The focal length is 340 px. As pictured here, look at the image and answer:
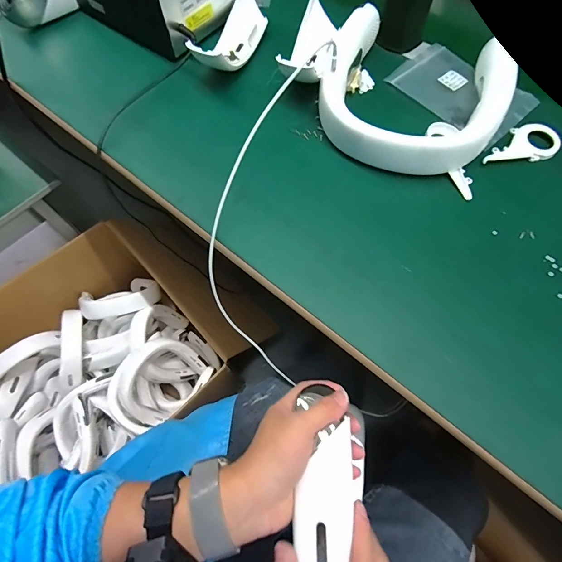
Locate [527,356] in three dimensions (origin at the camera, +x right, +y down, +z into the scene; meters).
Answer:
(0.232, 0.071, 0.324)

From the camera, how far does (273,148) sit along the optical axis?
1.206ft

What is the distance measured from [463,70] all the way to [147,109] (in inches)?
14.99

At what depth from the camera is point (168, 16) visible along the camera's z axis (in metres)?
0.401

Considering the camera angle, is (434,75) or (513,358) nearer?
(513,358)

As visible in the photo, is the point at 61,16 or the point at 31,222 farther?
the point at 31,222

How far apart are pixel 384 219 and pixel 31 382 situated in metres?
0.917

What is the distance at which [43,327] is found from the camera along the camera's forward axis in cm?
84.6

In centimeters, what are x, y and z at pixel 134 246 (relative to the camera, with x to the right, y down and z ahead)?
(-36.7, -8.7, 86.2)

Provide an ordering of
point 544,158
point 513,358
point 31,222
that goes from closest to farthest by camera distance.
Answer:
1. point 513,358
2. point 544,158
3. point 31,222

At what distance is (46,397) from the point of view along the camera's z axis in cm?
84.7

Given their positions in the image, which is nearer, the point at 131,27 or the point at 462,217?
the point at 462,217

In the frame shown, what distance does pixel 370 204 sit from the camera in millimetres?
367

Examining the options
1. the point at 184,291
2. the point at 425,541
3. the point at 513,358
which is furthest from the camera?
the point at 184,291

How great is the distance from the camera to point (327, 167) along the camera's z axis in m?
0.371

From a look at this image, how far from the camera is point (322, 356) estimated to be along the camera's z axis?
61.5 cm

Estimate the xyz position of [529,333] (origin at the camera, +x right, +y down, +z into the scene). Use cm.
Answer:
(23.2, 4.9, 32.2)

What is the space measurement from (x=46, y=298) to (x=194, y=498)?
0.748 metres

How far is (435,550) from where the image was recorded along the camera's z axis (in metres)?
0.412

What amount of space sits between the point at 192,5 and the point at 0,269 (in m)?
1.095

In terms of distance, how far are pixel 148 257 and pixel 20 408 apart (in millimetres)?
445

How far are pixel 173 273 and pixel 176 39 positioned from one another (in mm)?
582

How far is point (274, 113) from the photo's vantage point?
38.5 cm
